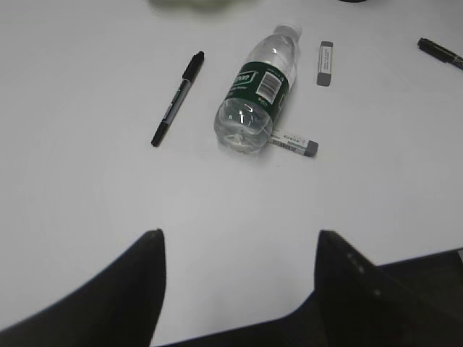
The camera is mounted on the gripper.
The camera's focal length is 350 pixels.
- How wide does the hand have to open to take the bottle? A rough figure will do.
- 6 cm.
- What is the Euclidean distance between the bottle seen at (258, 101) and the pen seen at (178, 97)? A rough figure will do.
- 11 cm.
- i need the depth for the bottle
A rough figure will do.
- 35 cm.
